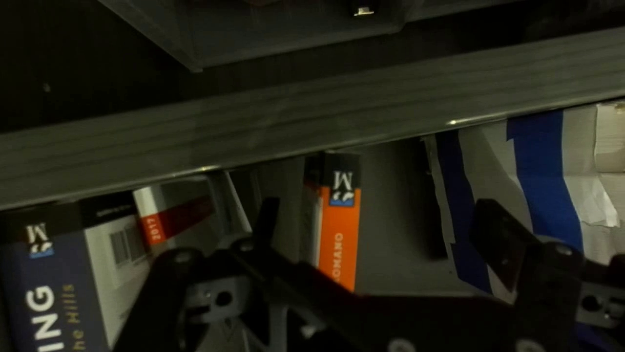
Prompt: closer one? the orange-spined book @ x=341, y=224 / the point at x=551, y=280
Response: point at x=551, y=280

Prompt: Distance of the point at x=31, y=310 from the lens in millimeters? Leave out the unit.
Response: 137

Prompt: Length of the straight line joining the point at x=45, y=176 and the orange-spined book @ x=341, y=224 in millimeters? Leave out the unit.
Response: 104

Prompt: Depth to the point at x=450, y=262, please. Answer in millimeters. Leave out the unit.
Response: 451

Prompt: What's the camera's distance to the point at x=486, y=327 in millimeters? Leave out the unit.
Response: 85

